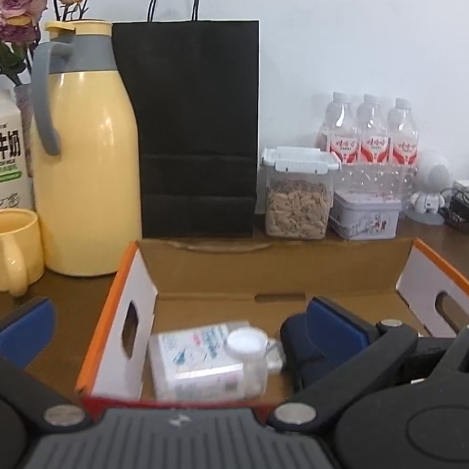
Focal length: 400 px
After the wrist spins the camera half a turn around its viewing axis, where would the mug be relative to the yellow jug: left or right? right
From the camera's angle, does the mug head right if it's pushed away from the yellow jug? no
